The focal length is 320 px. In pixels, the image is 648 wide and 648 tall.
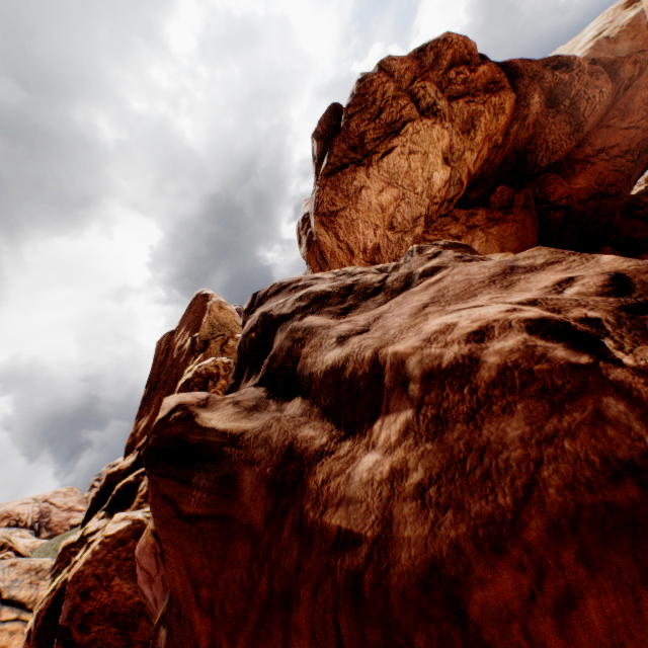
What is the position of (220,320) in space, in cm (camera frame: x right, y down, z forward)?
(-798, -27, 2492)

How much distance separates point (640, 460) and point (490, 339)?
73.1 inches

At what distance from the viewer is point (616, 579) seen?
2795 millimetres

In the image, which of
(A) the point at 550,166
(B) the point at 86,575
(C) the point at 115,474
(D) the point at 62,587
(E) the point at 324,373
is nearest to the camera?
(E) the point at 324,373

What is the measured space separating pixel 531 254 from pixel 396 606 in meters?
7.48

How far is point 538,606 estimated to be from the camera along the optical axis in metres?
2.95

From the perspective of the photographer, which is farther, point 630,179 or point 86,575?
point 630,179

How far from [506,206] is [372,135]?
1684 cm

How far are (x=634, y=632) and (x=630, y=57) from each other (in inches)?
1701

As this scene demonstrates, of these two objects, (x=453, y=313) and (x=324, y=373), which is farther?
(x=324, y=373)

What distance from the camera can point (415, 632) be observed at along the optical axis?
343cm

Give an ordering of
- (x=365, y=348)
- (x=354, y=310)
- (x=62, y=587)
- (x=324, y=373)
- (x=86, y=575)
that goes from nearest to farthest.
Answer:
(x=365, y=348)
(x=324, y=373)
(x=354, y=310)
(x=86, y=575)
(x=62, y=587)

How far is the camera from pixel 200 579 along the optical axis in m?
5.74

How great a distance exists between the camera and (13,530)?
79.8 meters

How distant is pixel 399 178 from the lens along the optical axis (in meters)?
27.2

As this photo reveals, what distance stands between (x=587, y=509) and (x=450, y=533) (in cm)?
131

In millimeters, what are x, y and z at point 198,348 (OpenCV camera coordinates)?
(-8979, 1781, 23266)

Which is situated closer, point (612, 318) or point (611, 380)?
point (611, 380)

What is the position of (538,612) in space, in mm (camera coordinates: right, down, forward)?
(1947, 2619, 2945)

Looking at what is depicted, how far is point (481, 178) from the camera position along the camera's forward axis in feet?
105

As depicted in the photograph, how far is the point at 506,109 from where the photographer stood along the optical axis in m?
26.4

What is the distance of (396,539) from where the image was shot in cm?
386

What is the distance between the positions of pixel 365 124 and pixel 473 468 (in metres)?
30.6
